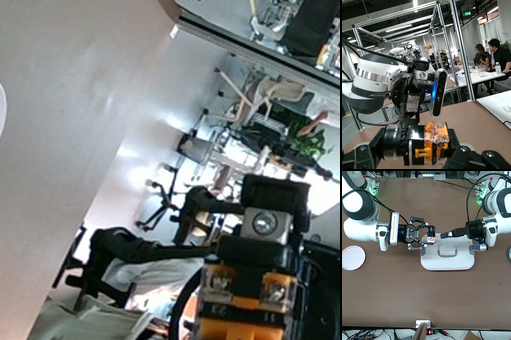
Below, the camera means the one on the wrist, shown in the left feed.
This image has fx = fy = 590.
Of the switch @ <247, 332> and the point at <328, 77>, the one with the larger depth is the point at <328, 77>.
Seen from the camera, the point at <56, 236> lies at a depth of 1.35 metres.
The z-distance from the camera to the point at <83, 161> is 1.31 metres.
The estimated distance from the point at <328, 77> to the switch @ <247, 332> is 1.15 metres.
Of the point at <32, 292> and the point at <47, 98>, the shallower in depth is the point at <47, 98>.
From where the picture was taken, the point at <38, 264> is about 1.32 metres away.
